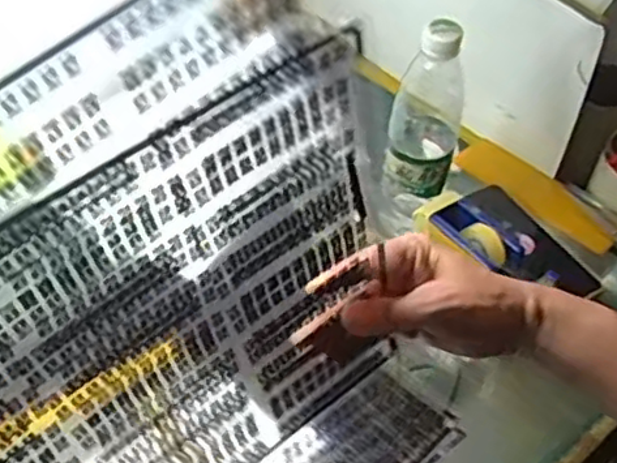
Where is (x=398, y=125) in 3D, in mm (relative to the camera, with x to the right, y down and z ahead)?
(83, -98, 756)

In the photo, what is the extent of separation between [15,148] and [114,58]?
0.05 meters

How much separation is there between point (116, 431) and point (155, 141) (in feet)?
0.51

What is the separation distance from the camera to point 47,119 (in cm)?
28.2

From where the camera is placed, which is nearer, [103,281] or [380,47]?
[103,281]

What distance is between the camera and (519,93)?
0.87 m

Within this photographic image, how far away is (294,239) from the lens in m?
0.41

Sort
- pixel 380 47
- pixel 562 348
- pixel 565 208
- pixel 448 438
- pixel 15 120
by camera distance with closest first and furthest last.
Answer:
pixel 15 120, pixel 562 348, pixel 448 438, pixel 565 208, pixel 380 47

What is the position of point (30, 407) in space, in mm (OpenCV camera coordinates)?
(-122, 77, 341)

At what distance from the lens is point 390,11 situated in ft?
3.20

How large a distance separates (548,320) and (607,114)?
17.81 inches

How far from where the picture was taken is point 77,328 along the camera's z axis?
0.34 m

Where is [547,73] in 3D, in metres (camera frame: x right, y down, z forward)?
(0.239, -0.158, 0.824)

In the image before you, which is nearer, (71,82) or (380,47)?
(71,82)

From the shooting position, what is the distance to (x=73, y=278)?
324 mm

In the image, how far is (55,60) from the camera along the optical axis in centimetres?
27.4

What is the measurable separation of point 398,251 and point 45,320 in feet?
0.74

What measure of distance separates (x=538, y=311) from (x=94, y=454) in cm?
26.3

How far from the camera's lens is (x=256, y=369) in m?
0.44

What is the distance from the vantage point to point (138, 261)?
1.129ft

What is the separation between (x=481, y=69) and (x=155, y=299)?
2.019 feet

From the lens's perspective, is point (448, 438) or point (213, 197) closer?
point (213, 197)

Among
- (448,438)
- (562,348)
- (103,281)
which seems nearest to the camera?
(103,281)
